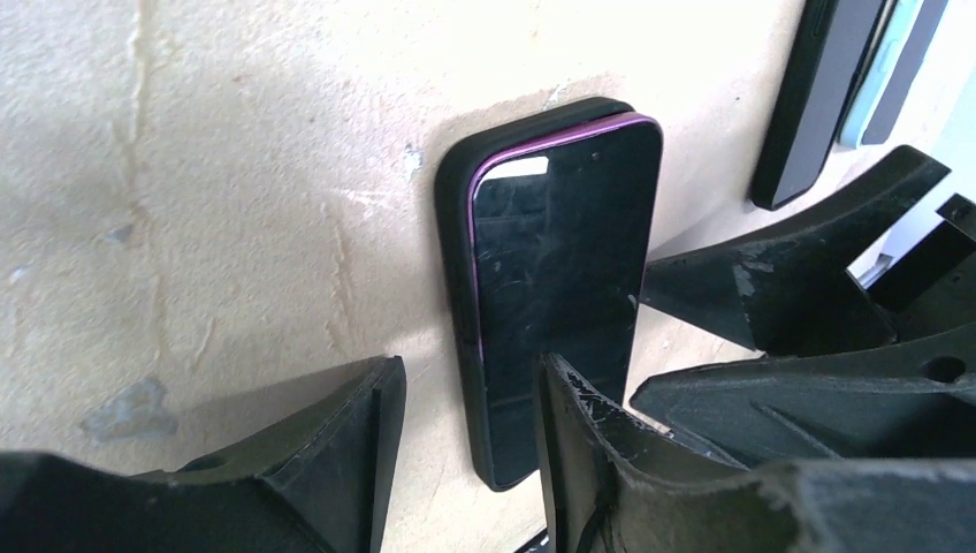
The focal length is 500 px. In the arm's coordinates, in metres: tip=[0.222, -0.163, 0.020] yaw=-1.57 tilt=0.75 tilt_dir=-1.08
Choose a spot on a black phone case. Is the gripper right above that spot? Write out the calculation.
Black phone case: at (472, 150)
Where the gripper would land: (437, 339)
Offset right in the image ≈ 0.008 m
Offset up in the image ≈ 0.061 m
Image right, in the arm's axes = (cos(yaw), sin(yaw)) = (cos(-1.57), sin(-1.57)) = (0.001, -1.000)
Image up, in the arm's axes = (-sin(yaw), cos(yaw)) = (1.000, 0.001)
Move = offset right × image right + offset up × image up = 0.008 × (0.001, -1.000) + 0.061 × (1.000, 0.001) = (0.061, -0.008) m
New position = tip + move = (0.222, -0.163) + (0.061, -0.008) = (0.283, -0.171) m
Length of the move = √(0.061² + (-0.008)²) = 0.062 m
Lined up (within 0.02 m)? 0.062 ≥ 0.02, so no
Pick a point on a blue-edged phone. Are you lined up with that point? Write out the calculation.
Blue-edged phone: at (855, 131)
Where the gripper would land: (437, 339)
Offset right in the image ≈ 0.323 m
Offset up in the image ≈ 0.026 m
Image right, in the arm's axes = (cos(yaw), sin(yaw)) = (cos(-1.57), sin(-1.57)) = (0.001, -1.000)
Image up, in the arm's axes = (-sin(yaw), cos(yaw)) = (1.000, 0.001)
Move = offset right × image right + offset up × image up = 0.323 × (0.001, -1.000) + 0.026 × (1.000, 0.001) = (0.026, -0.323) m
New position = tip + move = (0.222, -0.163) + (0.026, -0.323) = (0.248, -0.486) m
Length of the move = √(0.026² + (-0.323)²) = 0.324 m
Lined up (within 0.02 m)? 0.324 ≥ 0.02, so no
